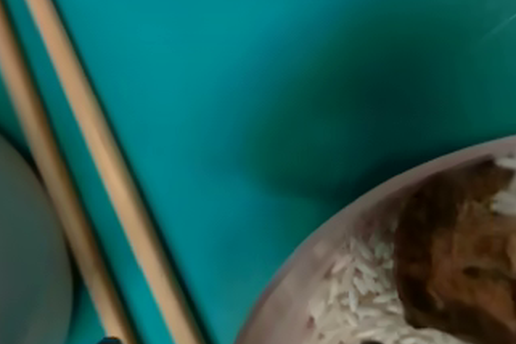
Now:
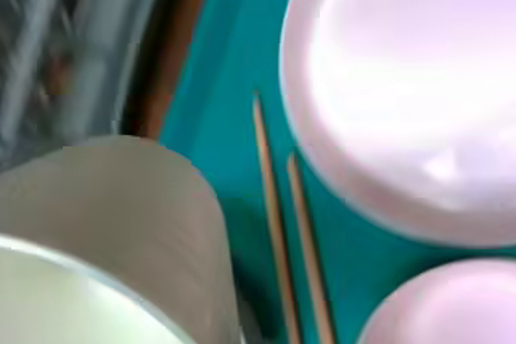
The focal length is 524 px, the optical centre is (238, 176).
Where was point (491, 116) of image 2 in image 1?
out of view
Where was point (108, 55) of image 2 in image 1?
out of view
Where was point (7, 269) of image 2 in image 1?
out of view
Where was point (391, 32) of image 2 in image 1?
out of view
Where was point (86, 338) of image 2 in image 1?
out of view
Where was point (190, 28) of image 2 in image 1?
out of view
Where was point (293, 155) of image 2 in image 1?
out of view
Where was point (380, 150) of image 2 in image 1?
out of view
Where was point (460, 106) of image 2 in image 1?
out of view
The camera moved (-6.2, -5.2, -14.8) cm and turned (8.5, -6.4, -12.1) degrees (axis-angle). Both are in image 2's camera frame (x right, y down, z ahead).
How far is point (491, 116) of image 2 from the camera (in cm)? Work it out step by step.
Same point in image 1: out of view, so can't triangulate
Depth by eye: about 25.2 cm
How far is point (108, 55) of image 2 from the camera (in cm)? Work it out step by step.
Same point in image 1: out of view, so can't triangulate
Depth by eye: about 29.2 cm
